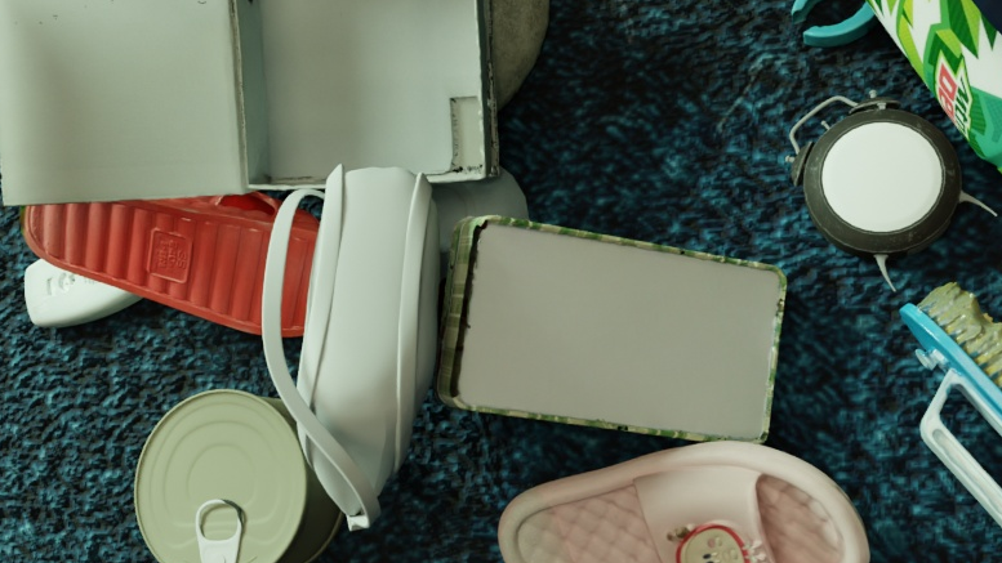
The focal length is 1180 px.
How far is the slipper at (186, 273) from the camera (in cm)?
83.8
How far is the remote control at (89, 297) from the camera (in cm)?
90.9
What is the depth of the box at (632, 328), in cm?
70.2
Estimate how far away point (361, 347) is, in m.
0.673
